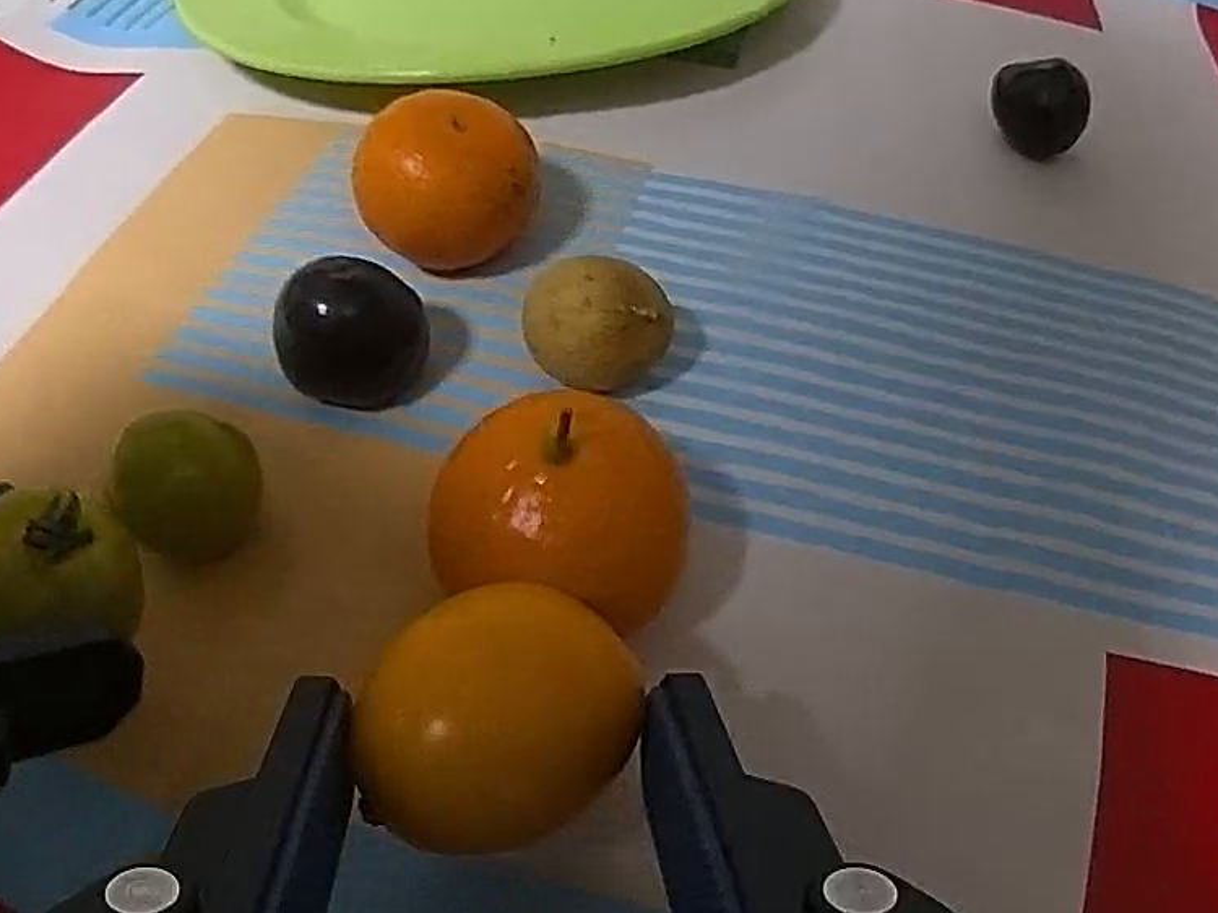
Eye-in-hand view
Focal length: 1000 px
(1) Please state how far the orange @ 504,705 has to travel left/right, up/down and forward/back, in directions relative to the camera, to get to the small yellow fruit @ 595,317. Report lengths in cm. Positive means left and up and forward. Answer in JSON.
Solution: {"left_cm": -1.7, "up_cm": 5.1, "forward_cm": 7.3}
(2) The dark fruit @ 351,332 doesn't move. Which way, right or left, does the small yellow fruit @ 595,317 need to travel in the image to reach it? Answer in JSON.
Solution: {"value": "left"}
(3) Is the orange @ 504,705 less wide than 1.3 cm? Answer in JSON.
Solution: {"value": false}
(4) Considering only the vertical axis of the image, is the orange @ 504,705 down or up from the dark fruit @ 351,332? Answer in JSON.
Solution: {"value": "down"}
